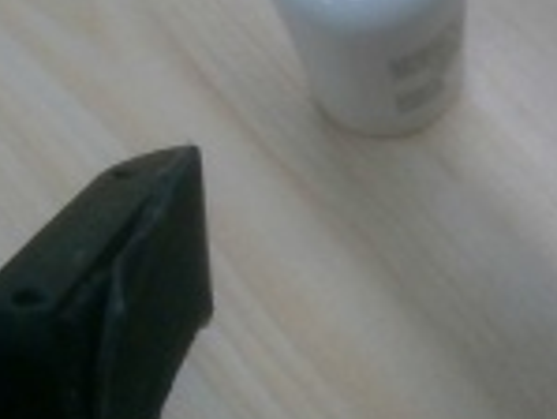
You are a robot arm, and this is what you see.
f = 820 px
> The spot at pixel (95, 13) vs the spot at pixel (87, 353): how much deeper into the scene is the first in inches?
roughly 4.0in
